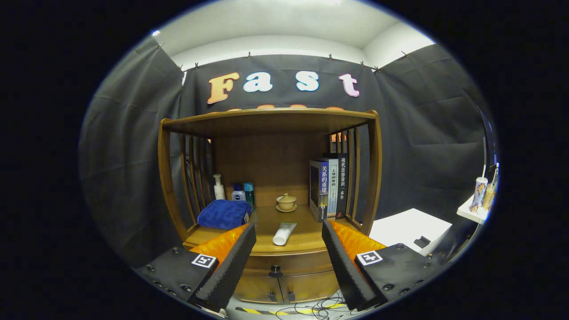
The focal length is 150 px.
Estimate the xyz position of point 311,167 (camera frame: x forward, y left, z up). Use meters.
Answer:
(0.591, -0.098, -0.008)

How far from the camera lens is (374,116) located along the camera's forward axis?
324mm

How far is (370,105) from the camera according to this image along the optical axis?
1.08 meters

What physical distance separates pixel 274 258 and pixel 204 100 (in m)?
1.30

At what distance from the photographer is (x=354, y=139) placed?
0.43 metres

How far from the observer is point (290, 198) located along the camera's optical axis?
1.974ft

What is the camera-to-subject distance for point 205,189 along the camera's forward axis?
522 millimetres

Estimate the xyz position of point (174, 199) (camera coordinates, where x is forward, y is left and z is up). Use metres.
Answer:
(0.307, 0.319, -0.109)

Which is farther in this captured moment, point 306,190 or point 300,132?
point 306,190

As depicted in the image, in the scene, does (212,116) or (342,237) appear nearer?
(342,237)

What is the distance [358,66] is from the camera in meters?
1.04

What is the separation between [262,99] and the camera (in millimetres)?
1003

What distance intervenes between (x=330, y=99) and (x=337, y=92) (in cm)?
11.5

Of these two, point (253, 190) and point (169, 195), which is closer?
point (169, 195)

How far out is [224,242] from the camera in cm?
9.5

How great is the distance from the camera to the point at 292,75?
39.52 inches

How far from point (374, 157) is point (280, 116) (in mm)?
266

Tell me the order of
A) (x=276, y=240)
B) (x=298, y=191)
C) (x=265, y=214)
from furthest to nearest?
(x=298, y=191)
(x=265, y=214)
(x=276, y=240)

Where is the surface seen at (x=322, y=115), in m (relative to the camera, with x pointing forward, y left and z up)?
(0.322, -0.081, 0.137)

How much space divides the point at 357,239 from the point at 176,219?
17.29 inches

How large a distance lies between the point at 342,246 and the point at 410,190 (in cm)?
143.2

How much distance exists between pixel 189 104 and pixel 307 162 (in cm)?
113.8

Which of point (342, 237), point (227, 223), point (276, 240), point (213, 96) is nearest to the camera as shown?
point (342, 237)
